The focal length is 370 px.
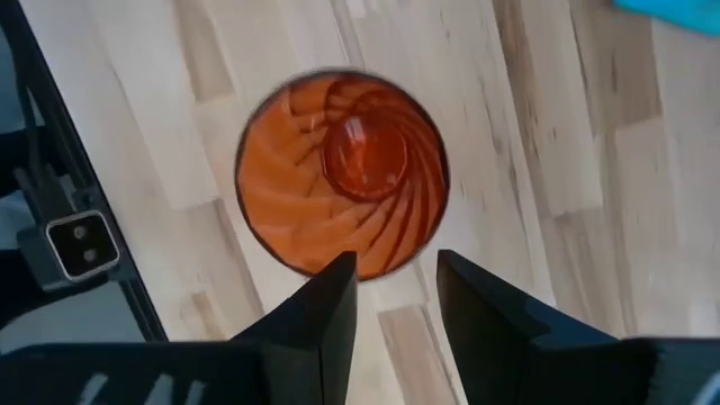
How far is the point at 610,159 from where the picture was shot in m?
0.242

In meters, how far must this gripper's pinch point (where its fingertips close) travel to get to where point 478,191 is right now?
0.164

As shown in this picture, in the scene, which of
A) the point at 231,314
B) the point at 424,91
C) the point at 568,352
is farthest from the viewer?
the point at 231,314

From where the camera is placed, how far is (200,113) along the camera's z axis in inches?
10.45

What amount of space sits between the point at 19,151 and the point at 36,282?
0.096 m

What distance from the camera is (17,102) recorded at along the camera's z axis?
0.901 ft

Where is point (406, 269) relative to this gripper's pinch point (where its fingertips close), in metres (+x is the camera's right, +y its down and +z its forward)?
(0.020, 0.031, 0.165)

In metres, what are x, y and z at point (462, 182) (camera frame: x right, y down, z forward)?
(0.068, -0.015, 0.256)

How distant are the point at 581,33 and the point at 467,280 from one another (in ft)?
0.729

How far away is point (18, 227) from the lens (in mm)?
254

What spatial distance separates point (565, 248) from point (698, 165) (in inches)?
3.82

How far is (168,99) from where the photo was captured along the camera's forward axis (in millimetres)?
266

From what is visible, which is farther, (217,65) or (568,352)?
(217,65)

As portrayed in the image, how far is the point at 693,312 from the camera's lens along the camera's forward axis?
0.259 m

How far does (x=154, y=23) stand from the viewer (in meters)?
0.255

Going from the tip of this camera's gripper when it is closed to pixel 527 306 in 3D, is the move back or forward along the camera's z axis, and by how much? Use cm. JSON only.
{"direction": "back", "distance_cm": 3.9}

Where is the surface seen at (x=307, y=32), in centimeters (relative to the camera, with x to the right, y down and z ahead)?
(-4.0, -11.6, 24.5)

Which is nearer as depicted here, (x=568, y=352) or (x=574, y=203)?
(x=568, y=352)

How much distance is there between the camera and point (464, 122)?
0.247m

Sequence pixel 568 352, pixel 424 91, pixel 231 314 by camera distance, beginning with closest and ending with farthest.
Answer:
pixel 568 352, pixel 424 91, pixel 231 314

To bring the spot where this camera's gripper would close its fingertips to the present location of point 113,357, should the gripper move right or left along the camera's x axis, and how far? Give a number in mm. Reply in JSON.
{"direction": "left", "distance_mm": 35}

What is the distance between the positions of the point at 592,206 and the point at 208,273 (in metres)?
0.292

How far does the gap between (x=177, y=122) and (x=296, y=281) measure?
0.150 metres

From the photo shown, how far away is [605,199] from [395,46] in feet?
0.581

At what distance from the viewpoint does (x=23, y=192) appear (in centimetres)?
25.1

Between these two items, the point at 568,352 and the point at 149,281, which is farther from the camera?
the point at 149,281

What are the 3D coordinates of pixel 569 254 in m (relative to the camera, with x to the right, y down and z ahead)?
(0.145, 0.036, 0.259)
